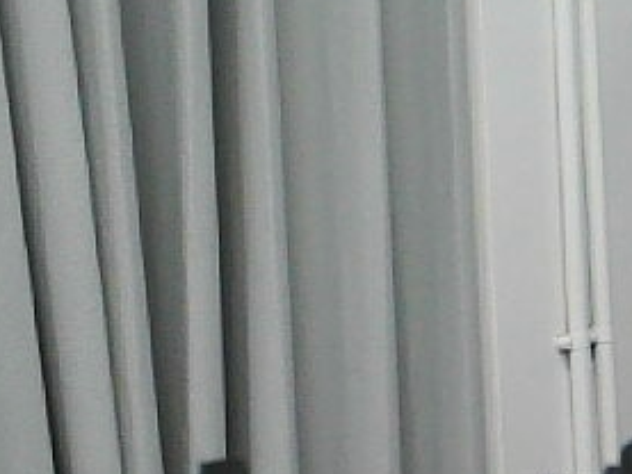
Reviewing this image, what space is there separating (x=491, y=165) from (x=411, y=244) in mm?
131

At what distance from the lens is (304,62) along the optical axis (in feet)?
3.04

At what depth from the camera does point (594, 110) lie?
1.15 m

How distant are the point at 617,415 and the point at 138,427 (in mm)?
585

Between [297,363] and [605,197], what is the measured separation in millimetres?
425

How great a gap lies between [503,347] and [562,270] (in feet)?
0.41

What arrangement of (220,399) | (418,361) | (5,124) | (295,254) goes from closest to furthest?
1. (5,124)
2. (220,399)
3. (295,254)
4. (418,361)

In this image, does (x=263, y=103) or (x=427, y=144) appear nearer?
(x=263, y=103)

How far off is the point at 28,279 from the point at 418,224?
376mm

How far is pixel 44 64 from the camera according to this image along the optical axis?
2.460ft

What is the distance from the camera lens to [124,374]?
0.78 m

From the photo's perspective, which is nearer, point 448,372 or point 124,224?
point 124,224

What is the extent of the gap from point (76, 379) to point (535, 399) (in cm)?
49.8

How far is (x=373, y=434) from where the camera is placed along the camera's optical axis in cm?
93.1

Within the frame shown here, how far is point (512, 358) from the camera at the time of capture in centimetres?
106.4

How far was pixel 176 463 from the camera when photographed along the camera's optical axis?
0.82 meters

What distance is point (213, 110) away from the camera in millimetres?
877

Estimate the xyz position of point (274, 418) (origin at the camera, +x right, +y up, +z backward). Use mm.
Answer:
(-31, -138, -867)

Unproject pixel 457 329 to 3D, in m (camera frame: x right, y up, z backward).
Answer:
(0.128, -0.084, -1.011)

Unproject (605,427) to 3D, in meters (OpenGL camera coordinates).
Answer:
(0.298, -0.197, -1.141)

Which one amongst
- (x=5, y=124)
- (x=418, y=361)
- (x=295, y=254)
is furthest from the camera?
(x=418, y=361)

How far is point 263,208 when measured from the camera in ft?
2.85
